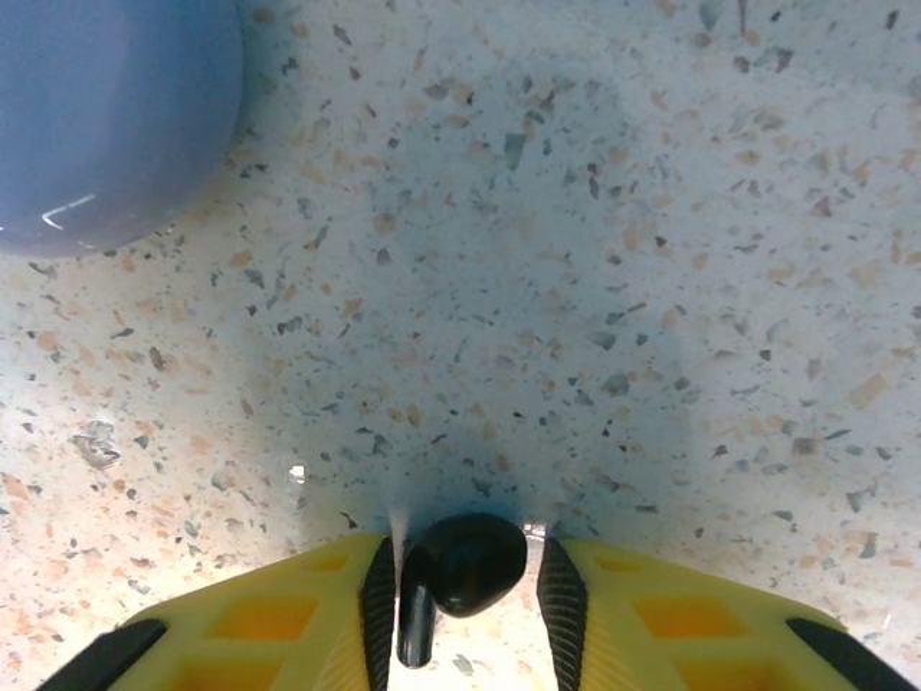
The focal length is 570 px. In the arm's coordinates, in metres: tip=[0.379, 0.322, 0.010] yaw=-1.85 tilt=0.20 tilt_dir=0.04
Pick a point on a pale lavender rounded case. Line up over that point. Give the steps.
Pale lavender rounded case: at (101, 115)
Where the gripper would land: (470, 560)
Offset right in the picture ≈ -0.037 m
Offset up in the picture ≈ 0.066 m
Picture right, in the arm's axes = (cos(yaw), sin(yaw)) = (cos(-1.85), sin(-1.85)) = (-0.276, -0.961)
Picture up, in the arm's axes = (-sin(yaw), cos(yaw)) = (0.961, -0.276)
Move = offset right × picture right + offset up × picture up = -0.037 × (-0.276, -0.961) + 0.066 × (0.961, -0.276) = (0.074, 0.017) m
New position = tip + move = (0.379, 0.322) + (0.074, 0.017) = (0.453, 0.339) m
Length of the move = √(0.074² + 0.017²) = 0.076 m
Lined up to begin with (within 0.02 m)? 0.076 ≥ 0.02, so no
